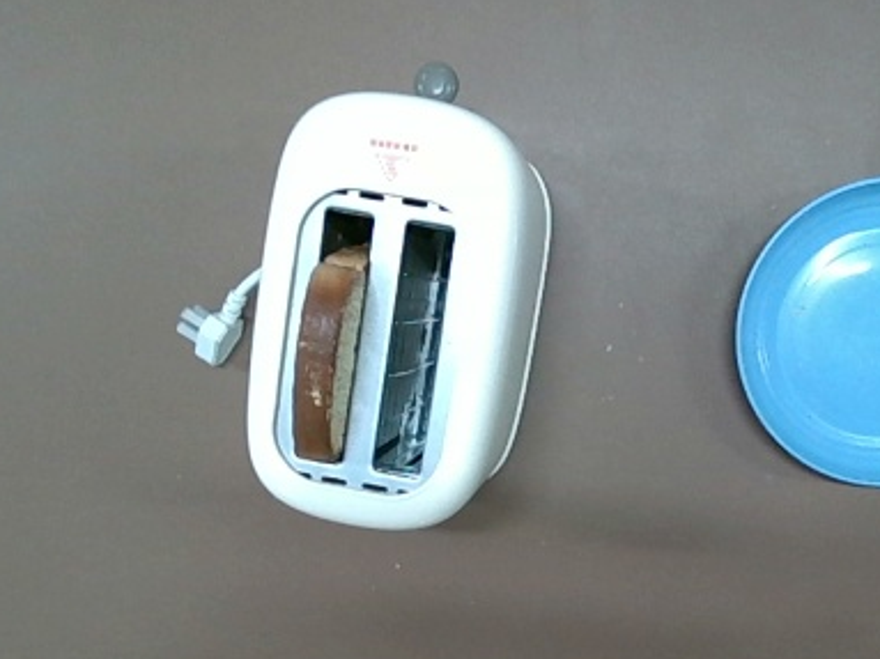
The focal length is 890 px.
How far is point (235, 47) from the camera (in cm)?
59.4
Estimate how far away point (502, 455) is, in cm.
58.9
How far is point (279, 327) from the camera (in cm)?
45.5
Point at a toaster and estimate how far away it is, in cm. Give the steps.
Pixel: (403, 191)
Edge pixels: (364, 523), (429, 99)
Apparent span = √((429 − 364)² + (523 − 99)²) = 429 px
Actual span ≈ 21.8 cm
Depth = focal length × actual span / apparent span = 890 × 21.8 / 429 = 45.2 cm
